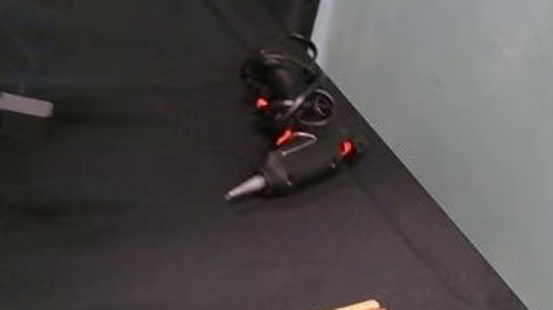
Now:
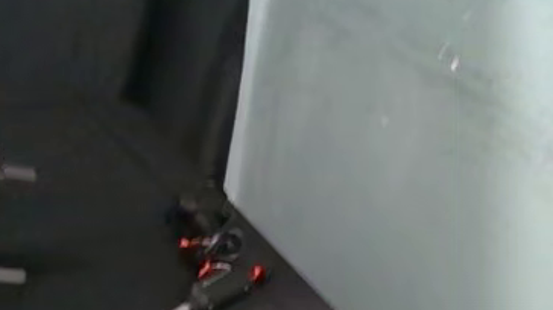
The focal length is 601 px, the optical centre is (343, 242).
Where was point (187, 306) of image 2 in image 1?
[260, 179]
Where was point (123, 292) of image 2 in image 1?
[185, 155]
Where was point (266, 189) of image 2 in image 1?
[353, 67]
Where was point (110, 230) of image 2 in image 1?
[174, 82]
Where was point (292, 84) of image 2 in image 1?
out of view
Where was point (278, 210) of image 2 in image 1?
[365, 92]
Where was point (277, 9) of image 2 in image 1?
out of view
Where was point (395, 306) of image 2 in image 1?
[491, 209]
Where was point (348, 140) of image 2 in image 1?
[457, 10]
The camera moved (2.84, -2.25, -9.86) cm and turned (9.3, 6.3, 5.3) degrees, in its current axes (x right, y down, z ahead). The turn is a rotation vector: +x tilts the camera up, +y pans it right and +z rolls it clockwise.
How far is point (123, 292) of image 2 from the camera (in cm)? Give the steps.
In image 1: (185, 155)
Lens distortion: small
Without the rotation = (185, 155) rotated by (-9.3, -6.3, -5.3) degrees = (110, 270)
Parallax in y = 270 - 292 = -22 px
Pixels from centre = 270 - 242 = 28 px
Depth = (focal length · move down - pixels from centre · move ahead) / parallax = (601 · (-2.25) - 28 · (-9.86)) / (-22) = (-1352.25 - (-276.08)) / (-22) = -1076.17 / (-22) = 48.9 cm
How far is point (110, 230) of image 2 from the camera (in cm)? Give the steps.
In image 1: (174, 82)
Lens distortion: small
Without the rotation = (174, 82) rotated by (-9.3, -6.3, -5.3) degrees = (96, 198)
Parallax in y = 198 - 230 = -32 px
Pixels from centre = 198 - 242 = -44 px
Depth = (focal length · move down - pixels from centre · move ahead) / parallax = (601 · (-2.25) - (-44) · (-9.86)) / (-32) = (-1352.25 - 433.84) / (-32) = -1786.09 / (-32) = 55.8 cm
